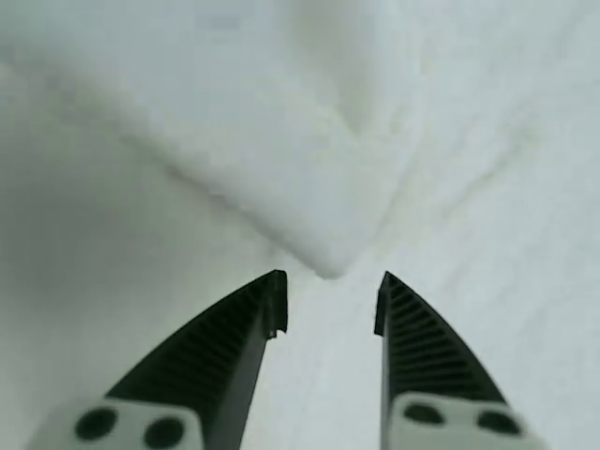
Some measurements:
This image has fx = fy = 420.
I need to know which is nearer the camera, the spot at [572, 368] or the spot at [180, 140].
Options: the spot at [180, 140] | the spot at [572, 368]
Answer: the spot at [180, 140]
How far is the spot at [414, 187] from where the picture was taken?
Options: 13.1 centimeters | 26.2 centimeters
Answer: 13.1 centimeters
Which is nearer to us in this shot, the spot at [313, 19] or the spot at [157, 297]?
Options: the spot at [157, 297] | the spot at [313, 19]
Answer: the spot at [313, 19]
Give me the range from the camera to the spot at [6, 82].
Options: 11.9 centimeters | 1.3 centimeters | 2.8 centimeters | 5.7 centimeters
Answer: 11.9 centimeters
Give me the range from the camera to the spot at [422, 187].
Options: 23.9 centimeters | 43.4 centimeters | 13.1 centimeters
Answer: 13.1 centimeters
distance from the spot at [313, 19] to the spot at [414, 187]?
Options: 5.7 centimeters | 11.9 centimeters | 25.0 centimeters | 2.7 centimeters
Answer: 5.7 centimeters
